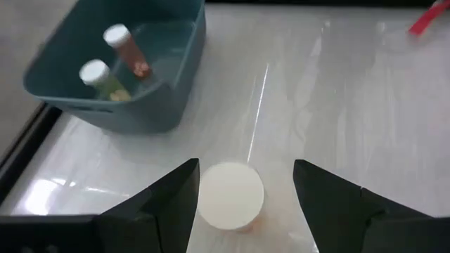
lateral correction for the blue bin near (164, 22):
Left.
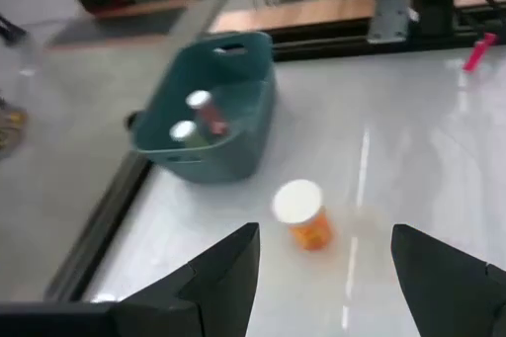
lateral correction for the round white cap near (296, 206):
Left.
